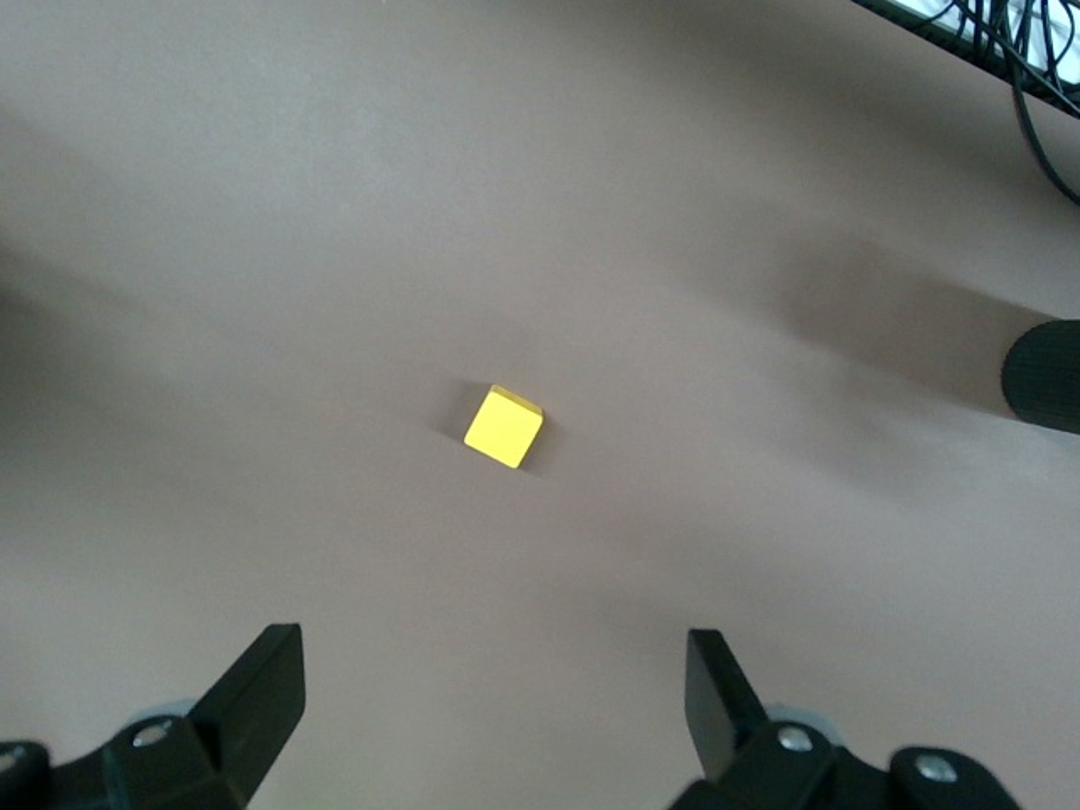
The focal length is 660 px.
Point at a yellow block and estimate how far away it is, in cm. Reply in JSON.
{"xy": [508, 421], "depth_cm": 53.2}
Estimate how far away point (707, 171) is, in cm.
54.6
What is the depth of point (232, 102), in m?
0.536
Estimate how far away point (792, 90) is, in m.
0.536
